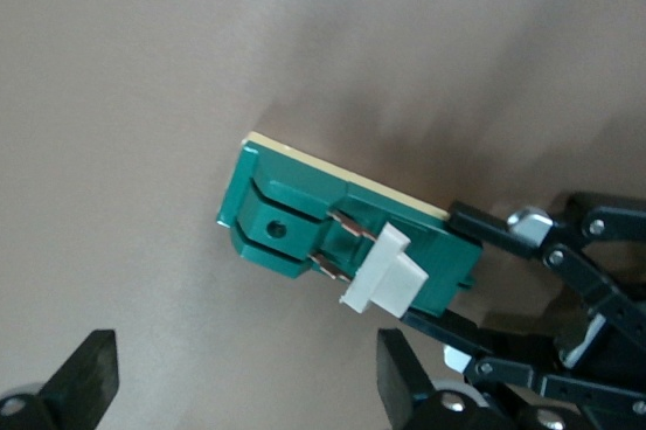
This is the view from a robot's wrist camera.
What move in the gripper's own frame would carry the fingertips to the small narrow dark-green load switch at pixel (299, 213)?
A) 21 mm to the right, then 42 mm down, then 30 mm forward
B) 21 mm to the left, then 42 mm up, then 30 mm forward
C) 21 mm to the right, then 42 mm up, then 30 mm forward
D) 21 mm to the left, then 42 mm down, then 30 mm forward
C) 21 mm to the right, then 42 mm up, then 30 mm forward
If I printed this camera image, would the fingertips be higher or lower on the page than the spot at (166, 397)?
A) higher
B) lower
A) higher
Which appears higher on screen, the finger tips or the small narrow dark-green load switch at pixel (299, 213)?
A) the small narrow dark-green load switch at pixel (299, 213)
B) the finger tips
A) the small narrow dark-green load switch at pixel (299, 213)
